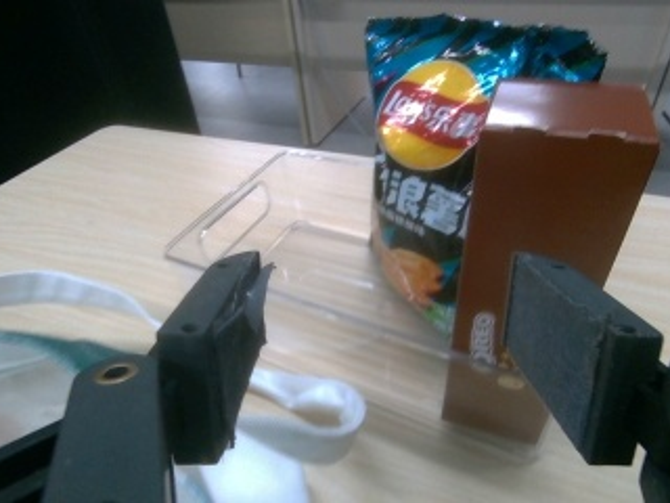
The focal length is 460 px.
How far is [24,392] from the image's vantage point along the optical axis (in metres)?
0.272

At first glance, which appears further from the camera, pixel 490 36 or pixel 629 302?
pixel 629 302

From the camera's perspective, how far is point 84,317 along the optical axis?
1.238ft

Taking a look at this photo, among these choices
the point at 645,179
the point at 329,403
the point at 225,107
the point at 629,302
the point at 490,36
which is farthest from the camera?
the point at 225,107

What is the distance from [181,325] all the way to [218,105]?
2493 mm

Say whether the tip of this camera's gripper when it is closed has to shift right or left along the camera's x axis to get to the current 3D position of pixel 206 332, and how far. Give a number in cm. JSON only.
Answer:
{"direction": "left", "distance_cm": 3.1}

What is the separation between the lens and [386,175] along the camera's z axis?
0.258 m

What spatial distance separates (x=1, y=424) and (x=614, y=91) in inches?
13.73

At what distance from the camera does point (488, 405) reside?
23.7 centimetres

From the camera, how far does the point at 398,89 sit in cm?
24.6

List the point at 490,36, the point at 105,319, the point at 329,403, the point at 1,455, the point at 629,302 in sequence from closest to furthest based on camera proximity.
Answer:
the point at 1,455 < the point at 490,36 < the point at 329,403 < the point at 629,302 < the point at 105,319

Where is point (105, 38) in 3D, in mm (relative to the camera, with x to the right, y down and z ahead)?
(-689, -639, 1372)

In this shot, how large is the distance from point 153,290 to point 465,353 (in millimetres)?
284

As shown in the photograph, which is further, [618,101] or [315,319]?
[315,319]

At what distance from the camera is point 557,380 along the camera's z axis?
0.081 metres

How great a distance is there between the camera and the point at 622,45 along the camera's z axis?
4.226 ft

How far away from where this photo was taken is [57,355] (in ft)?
0.502

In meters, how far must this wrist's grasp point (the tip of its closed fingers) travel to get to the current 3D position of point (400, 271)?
0.185

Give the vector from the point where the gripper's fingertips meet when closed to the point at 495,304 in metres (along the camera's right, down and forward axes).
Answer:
(0.057, 0.014, 0.079)

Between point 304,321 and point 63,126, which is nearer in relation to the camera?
point 304,321

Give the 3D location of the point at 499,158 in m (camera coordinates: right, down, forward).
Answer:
(0.055, -0.031, 0.150)

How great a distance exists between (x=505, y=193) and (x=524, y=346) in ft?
0.256

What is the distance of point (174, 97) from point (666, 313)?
4.799 feet

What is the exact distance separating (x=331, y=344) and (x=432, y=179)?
0.486ft

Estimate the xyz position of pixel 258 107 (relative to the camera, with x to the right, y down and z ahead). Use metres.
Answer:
(-0.383, -0.720, 2.292)

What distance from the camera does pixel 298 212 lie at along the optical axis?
0.465 m

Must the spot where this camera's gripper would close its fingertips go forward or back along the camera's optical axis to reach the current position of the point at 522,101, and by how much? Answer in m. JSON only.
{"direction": "forward", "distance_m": 0.044}
